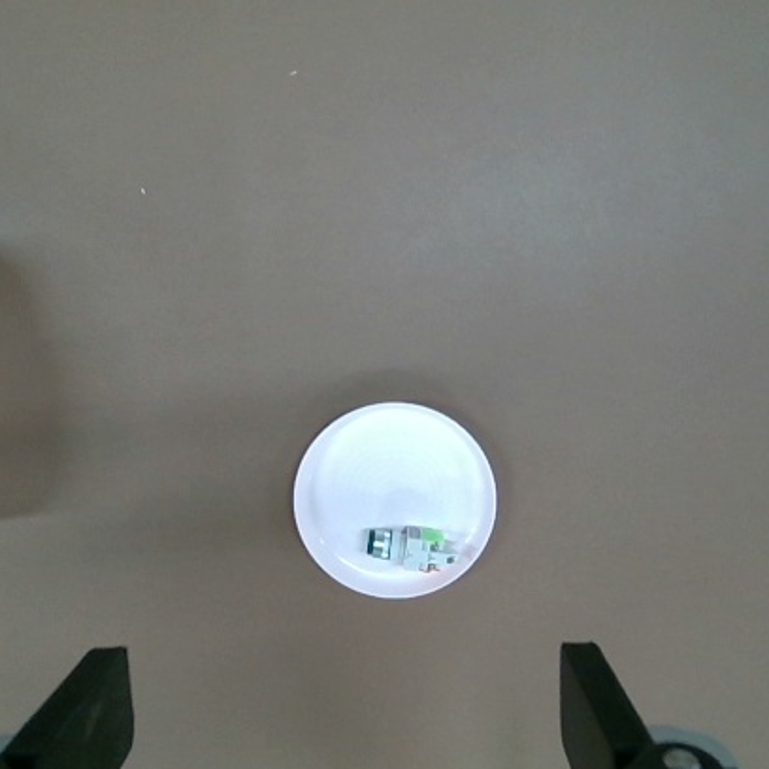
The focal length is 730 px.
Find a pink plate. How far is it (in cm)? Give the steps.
Pixel: (394, 502)
Endpoints: (293, 500), (496, 500)
Size in the image = 496 - 293 = 203 px
Actual size ≈ 18.6 cm
Distance from the camera = focal length × actual size / size in the image = 730 × 18.6 / 203 = 66.9 cm
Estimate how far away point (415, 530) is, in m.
0.671
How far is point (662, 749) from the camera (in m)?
0.110
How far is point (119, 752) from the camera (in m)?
0.145
